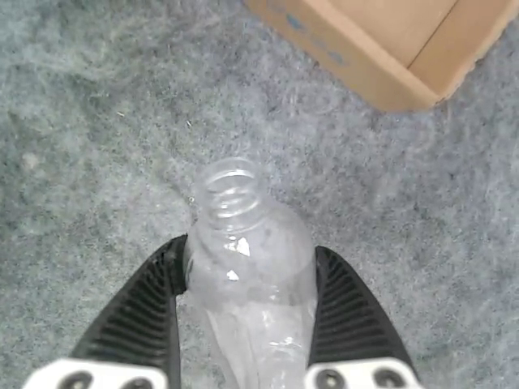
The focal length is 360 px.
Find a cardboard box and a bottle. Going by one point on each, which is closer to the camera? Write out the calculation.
Cardboard box: pixel (404, 53), depth ≈ 17.9 cm
Bottle: pixel (249, 257), depth ≈ 12.5 cm
Depths: 12.5 < 17.9
Closer: bottle
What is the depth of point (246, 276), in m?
0.124
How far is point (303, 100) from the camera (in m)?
0.183
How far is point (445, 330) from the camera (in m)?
0.214
